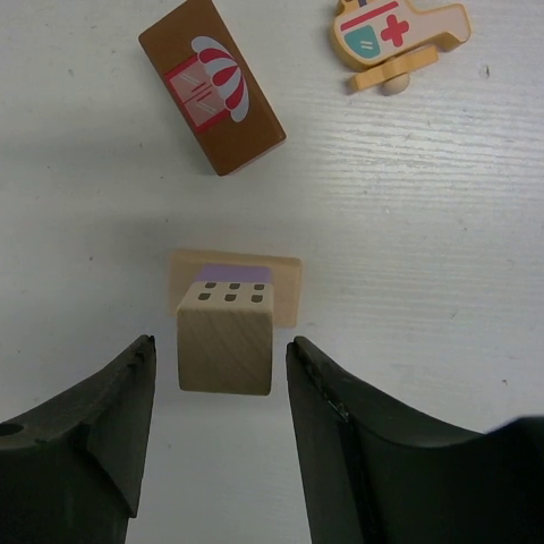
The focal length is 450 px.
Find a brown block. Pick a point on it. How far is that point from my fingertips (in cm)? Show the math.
Where the fingertips would meet: pixel (220, 345), depth ~ 14.9 cm
Brown block: pixel (192, 50), depth ~ 15.9 cm
Forward = object depth - fingertip depth = 15.9 - 14.9 = 1.0 cm
Right of the fingertips ~ -1.0 cm
Down from the fingertips ~ -10.4 cm
Distance = sqrt(forward**2 + right**2 + down**2) = sqrt(1.0**2 + (-1.0)**2 + (-10.4)**2) = 10.5 cm
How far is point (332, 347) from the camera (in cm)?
21.0
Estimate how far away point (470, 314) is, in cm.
19.8
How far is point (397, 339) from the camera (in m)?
0.20
